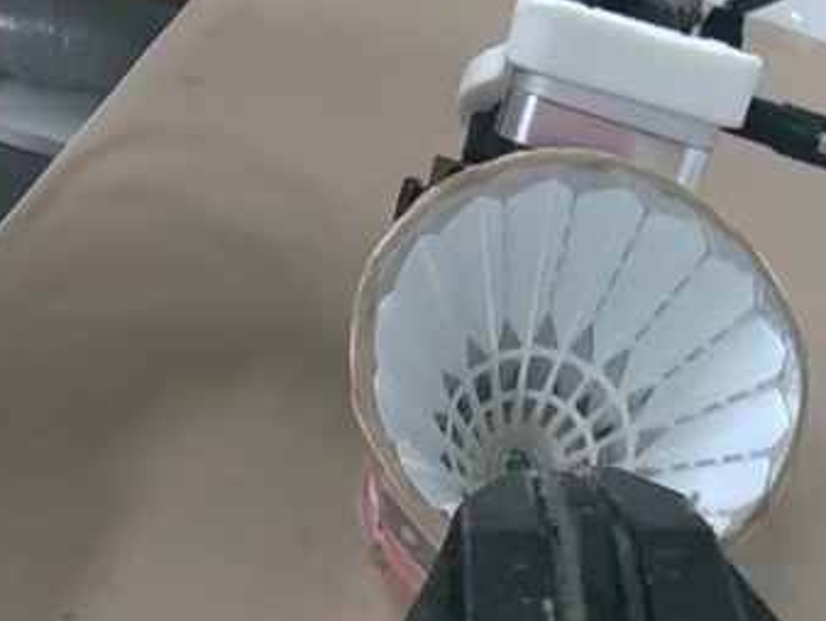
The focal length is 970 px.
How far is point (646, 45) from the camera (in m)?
0.187
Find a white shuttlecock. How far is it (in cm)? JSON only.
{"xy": [580, 348], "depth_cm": 17.6}
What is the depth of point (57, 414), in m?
0.272
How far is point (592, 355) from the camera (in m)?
0.177
